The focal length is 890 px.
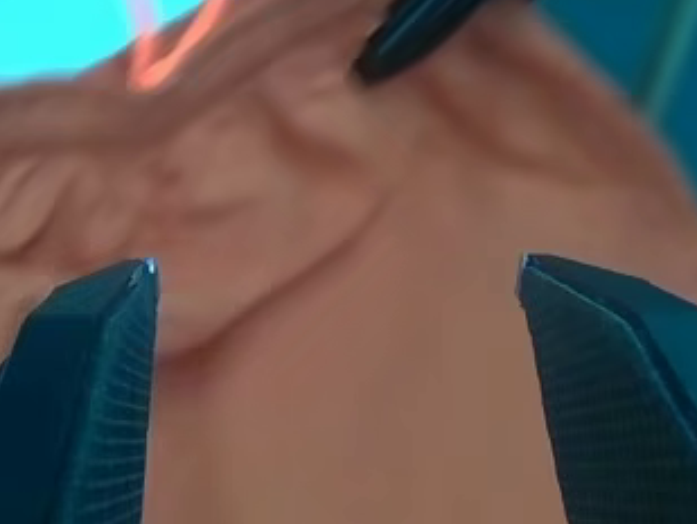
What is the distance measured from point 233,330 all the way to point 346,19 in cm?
11.6

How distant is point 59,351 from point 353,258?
22.7 centimetres

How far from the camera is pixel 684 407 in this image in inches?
2.80

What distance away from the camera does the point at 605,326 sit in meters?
0.085

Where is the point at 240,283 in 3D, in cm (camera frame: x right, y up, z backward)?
(-3.5, -0.7, -28.1)

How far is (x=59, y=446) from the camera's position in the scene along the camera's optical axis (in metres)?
0.067

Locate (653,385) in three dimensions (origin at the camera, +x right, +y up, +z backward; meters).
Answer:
(0.024, -0.010, -0.074)

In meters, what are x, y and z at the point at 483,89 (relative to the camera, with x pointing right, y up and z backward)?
(0.049, 0.063, -0.325)

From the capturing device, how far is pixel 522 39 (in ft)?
1.040

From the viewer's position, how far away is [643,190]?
0.326 metres

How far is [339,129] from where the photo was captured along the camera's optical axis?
0.309m

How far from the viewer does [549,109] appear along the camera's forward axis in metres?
0.326

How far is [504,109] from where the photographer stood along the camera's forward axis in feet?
1.072

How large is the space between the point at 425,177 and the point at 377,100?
0.033 m

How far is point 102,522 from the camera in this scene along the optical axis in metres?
0.073
